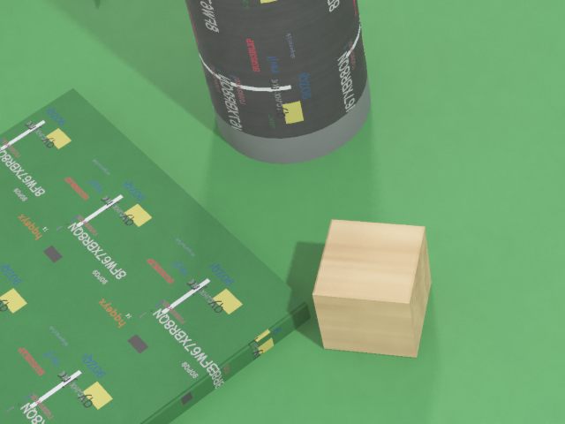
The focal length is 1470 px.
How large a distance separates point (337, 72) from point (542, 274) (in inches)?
4.22

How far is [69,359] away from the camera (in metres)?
0.522

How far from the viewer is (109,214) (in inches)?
22.20

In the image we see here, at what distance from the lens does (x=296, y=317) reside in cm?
52.4

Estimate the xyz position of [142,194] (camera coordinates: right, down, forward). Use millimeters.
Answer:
(-54, -7, 568)

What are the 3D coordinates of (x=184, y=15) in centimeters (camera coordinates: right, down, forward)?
(-4.3, -8.6, 64.5)

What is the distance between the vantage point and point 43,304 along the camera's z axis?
54.0 centimetres

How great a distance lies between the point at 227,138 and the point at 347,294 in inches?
4.71

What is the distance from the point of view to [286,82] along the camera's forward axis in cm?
54.5

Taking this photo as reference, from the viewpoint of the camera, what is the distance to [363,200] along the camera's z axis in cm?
56.2

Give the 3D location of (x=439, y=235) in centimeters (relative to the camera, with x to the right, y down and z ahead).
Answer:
(5.8, 0.9, 54.6)

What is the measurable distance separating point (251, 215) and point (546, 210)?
0.366 feet

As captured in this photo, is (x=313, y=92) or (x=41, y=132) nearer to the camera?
(x=313, y=92)

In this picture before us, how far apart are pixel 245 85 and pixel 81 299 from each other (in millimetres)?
100

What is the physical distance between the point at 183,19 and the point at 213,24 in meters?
0.114

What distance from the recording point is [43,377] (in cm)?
51.9

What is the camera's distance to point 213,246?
0.546m

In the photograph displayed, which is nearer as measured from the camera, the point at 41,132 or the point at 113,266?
the point at 113,266

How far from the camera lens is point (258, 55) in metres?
0.535

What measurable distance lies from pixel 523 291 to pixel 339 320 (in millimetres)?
69

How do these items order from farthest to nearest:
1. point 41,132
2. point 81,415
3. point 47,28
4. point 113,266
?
1. point 47,28
2. point 41,132
3. point 113,266
4. point 81,415

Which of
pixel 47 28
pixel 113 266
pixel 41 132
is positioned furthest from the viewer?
pixel 47 28

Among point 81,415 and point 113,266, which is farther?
point 113,266
